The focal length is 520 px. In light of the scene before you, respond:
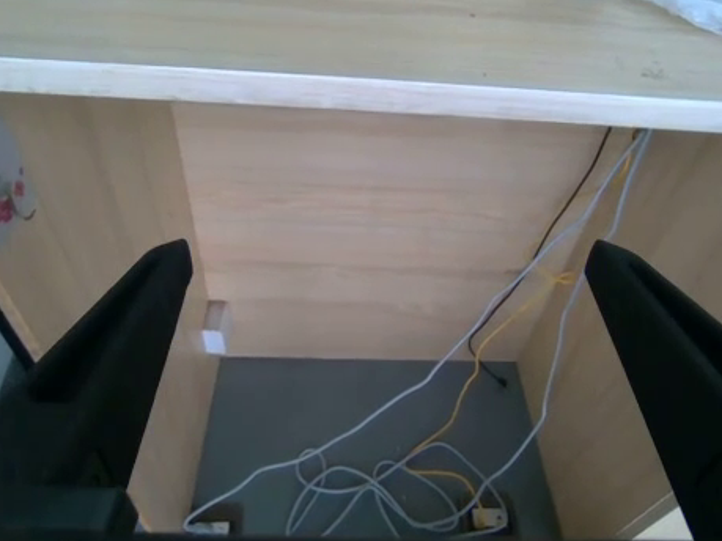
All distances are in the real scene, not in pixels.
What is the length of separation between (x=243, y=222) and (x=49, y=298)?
0.462 metres

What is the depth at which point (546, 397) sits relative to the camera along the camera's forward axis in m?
1.115

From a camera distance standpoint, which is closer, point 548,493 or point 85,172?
point 85,172

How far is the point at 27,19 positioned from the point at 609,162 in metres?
0.826

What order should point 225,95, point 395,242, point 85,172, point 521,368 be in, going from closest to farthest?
point 225,95, point 85,172, point 395,242, point 521,368

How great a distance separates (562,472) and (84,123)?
1.032 metres

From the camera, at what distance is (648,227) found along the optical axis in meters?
0.799

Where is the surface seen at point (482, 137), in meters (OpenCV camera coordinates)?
(0.188, -0.207, 0.825)

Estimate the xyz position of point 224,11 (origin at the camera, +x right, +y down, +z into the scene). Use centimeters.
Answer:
(-8.1, -15.1, 30.3)

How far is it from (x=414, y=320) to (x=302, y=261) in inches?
11.96

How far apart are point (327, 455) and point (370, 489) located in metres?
0.112

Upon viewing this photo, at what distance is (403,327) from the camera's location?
45.90 inches

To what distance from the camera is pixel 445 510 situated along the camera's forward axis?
1043 mm

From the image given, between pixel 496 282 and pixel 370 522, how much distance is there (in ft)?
1.784

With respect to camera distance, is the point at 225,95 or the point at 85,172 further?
the point at 85,172

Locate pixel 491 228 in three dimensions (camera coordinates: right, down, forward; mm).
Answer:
(238, -74, 966)

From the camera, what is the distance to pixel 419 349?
48.32 inches

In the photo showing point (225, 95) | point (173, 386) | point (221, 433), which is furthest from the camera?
point (221, 433)

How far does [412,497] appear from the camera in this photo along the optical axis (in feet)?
3.450

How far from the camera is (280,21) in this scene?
0.300m

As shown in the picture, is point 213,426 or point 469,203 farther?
point 213,426

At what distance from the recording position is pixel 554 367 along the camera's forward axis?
42.79 inches

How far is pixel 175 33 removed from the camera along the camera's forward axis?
28.4 centimetres
